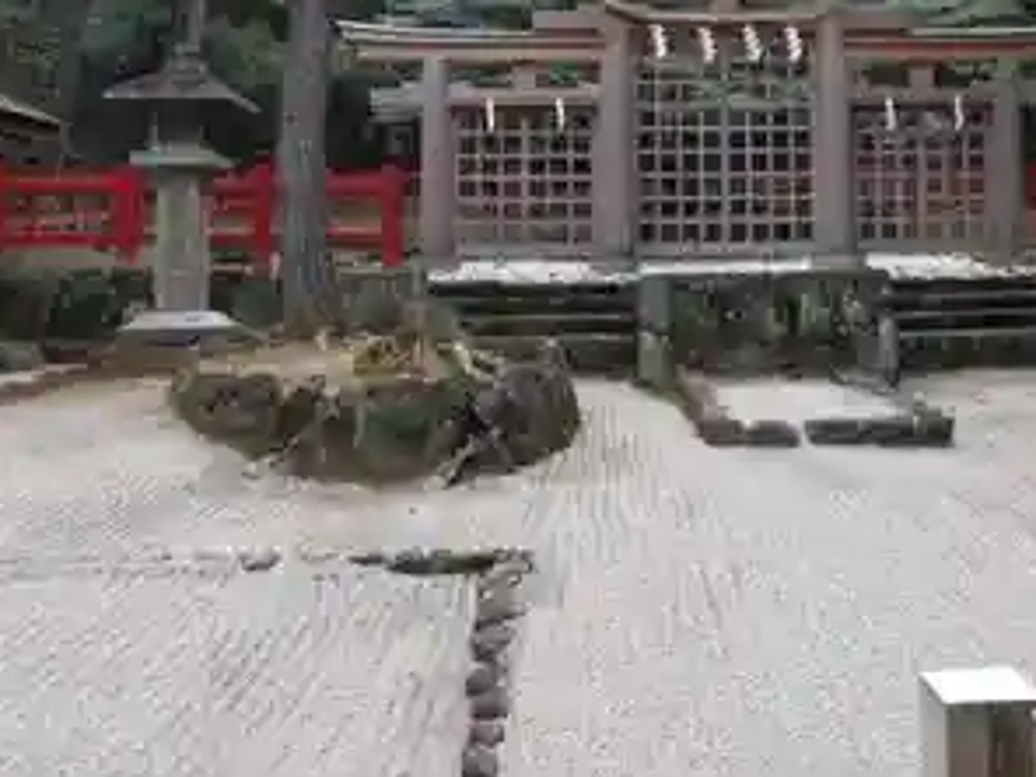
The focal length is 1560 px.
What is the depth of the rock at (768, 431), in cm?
941.4
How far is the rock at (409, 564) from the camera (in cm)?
634.0
